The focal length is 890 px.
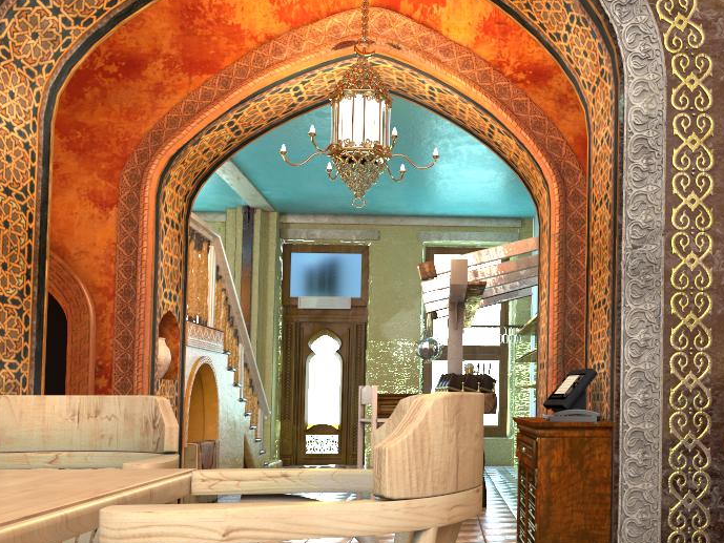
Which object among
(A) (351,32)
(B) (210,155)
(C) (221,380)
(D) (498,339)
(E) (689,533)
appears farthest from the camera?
(D) (498,339)

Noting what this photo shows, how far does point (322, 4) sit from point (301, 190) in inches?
246

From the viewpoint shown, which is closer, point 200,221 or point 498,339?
point 200,221

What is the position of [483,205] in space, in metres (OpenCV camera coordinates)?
(2.02, -1.11, 15.13)

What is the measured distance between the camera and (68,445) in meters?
2.78

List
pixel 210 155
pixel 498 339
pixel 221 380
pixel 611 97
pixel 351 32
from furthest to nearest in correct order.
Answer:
1. pixel 498 339
2. pixel 221 380
3. pixel 210 155
4. pixel 351 32
5. pixel 611 97

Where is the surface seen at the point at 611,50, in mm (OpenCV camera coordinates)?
(1421, -1286, 5210)

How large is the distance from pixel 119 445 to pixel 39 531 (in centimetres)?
152

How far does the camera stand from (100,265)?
8522 millimetres

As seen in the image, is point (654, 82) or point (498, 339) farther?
point (498, 339)

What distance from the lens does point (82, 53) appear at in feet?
21.4

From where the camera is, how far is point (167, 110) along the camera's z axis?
8.67 metres

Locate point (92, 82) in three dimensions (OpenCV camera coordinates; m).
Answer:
(-2.36, -1.64, 8.75)

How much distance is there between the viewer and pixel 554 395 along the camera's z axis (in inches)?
221

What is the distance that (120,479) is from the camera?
5.94 ft

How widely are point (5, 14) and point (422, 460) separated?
508 centimetres

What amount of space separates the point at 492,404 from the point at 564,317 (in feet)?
5.35

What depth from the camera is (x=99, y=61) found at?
345 inches

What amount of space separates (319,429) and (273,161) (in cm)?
536

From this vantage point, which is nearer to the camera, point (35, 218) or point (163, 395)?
point (35, 218)

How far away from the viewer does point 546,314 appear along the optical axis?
8342 millimetres

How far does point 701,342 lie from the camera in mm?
4824

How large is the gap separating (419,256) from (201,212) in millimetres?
3852
